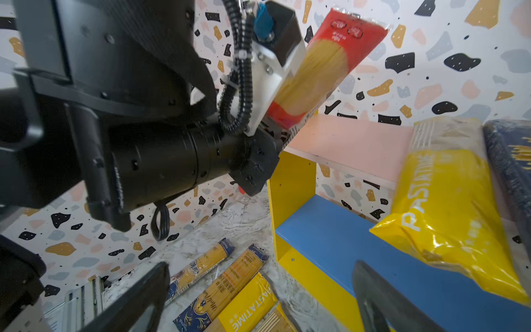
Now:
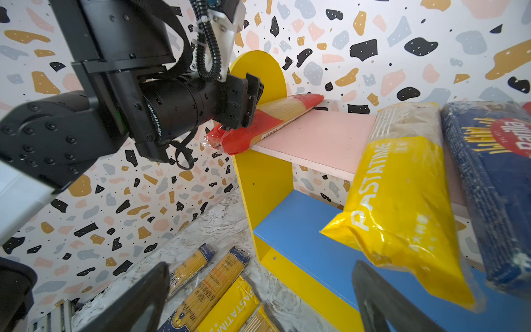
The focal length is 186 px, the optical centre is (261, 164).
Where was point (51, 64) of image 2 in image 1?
hidden
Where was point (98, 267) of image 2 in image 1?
[126, 250]
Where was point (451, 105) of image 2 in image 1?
[496, 123]
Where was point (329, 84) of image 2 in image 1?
[361, 93]
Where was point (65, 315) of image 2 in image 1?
[97, 290]
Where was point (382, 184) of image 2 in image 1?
[432, 191]
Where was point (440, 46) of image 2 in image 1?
[483, 62]
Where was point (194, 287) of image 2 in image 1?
[214, 278]
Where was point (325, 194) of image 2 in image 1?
[346, 202]
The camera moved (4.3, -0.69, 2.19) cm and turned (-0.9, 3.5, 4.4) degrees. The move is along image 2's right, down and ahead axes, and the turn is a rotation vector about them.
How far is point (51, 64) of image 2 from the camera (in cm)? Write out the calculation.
In image 1: hidden, so can't triangulate
Estimated depth ~ 46.3 cm
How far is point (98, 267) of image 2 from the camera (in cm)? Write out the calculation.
In image 1: (126, 250)
Lens distortion: small, but non-square pixels can throw off triangulation
Estimated depth ~ 62.9 cm
